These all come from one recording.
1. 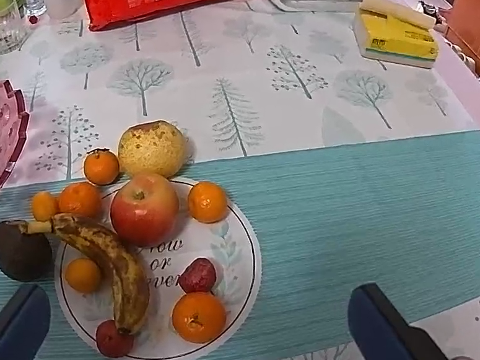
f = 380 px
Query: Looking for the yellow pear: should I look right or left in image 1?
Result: Left.
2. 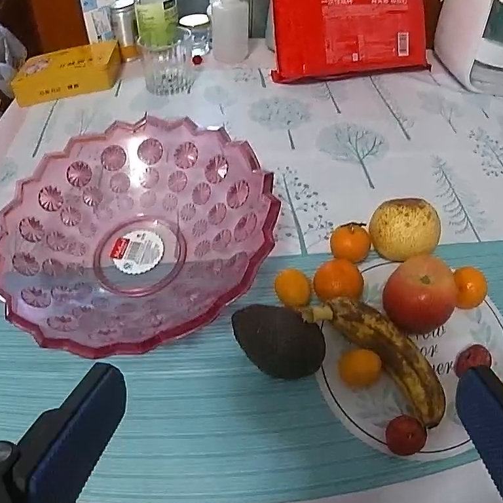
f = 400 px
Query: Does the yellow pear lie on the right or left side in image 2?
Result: Right.
